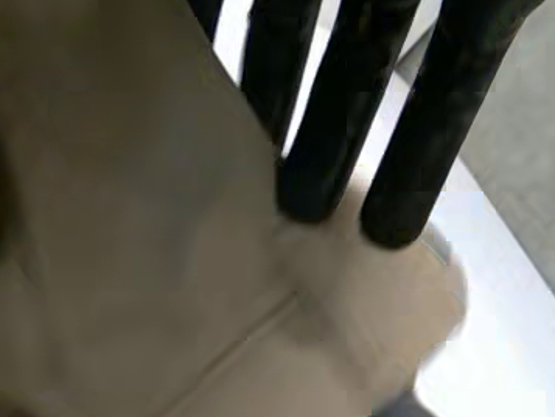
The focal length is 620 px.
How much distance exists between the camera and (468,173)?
2.578 ft

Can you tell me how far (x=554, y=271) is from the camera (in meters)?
0.672

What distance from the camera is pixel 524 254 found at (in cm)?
69.5

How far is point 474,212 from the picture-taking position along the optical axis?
28.42 inches

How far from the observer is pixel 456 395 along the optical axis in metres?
0.420
